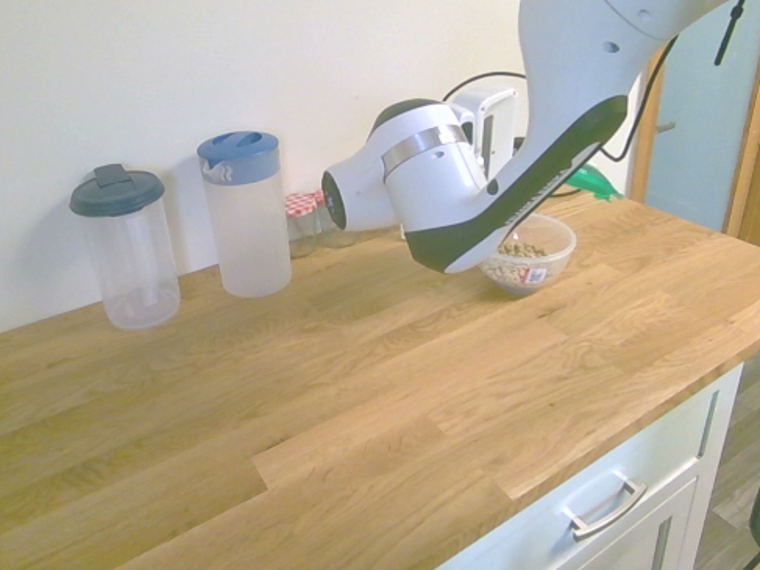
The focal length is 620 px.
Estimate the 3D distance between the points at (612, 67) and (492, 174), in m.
0.34
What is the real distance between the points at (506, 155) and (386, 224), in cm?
19.5
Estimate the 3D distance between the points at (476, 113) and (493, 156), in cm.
7.7
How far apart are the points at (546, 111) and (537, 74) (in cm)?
3.0
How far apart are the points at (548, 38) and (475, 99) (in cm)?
27.0
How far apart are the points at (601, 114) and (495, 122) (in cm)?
28.6
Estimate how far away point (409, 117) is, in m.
0.61
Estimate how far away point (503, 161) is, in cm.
77.9
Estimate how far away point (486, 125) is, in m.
0.74
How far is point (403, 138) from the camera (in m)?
0.61
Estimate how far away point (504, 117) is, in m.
0.75
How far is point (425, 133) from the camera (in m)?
0.60
